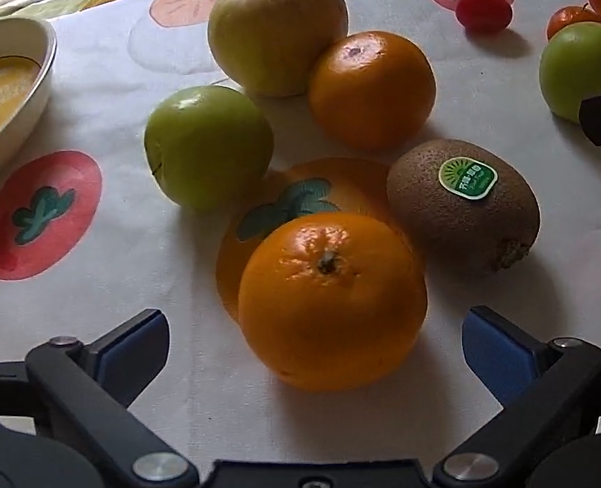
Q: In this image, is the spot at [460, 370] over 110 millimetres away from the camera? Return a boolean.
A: true
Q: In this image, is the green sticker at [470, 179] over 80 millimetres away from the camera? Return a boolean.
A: true
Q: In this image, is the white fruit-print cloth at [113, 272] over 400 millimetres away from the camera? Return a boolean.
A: false
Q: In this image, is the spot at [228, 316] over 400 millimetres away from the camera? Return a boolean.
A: false
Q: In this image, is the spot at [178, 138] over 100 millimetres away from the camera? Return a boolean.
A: true
